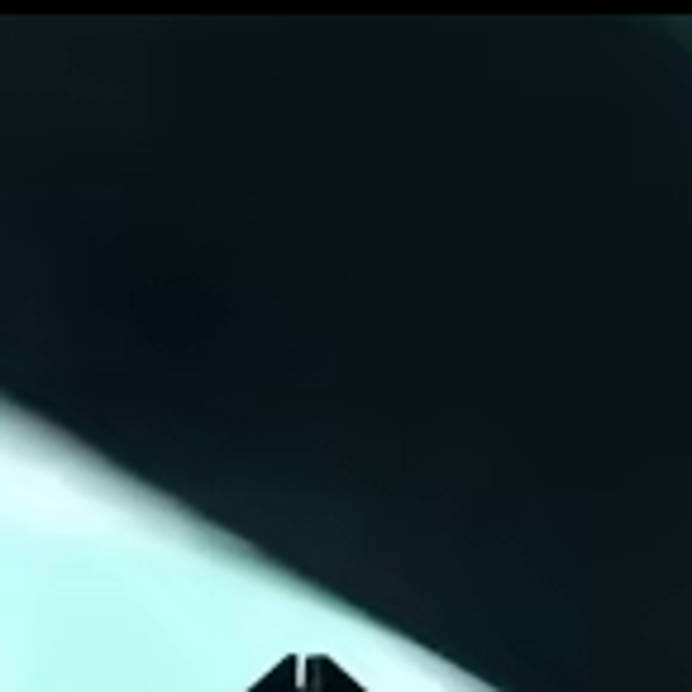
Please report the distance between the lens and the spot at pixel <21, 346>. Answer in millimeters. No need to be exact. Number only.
345
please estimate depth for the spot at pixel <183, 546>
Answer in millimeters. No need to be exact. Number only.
372
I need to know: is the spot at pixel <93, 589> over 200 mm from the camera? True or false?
True.
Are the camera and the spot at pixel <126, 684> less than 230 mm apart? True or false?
False.
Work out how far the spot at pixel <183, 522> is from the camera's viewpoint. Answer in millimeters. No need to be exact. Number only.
367
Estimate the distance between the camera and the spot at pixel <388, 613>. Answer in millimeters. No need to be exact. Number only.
370
